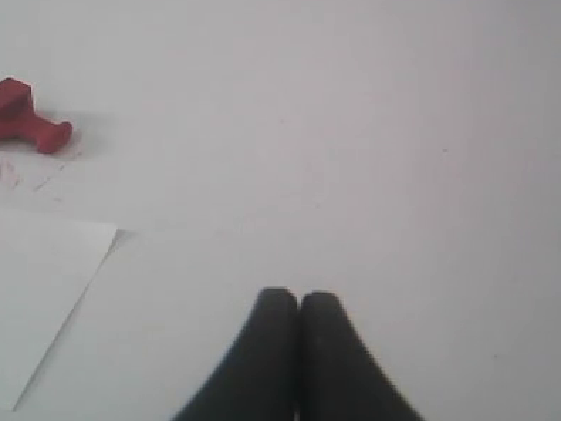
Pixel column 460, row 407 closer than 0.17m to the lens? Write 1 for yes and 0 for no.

0

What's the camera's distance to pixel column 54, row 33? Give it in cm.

52.0

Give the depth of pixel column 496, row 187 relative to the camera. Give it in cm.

39.4

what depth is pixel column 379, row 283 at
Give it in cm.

33.9

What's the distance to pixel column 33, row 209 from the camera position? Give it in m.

0.377

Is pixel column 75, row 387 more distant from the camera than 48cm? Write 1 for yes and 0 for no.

0

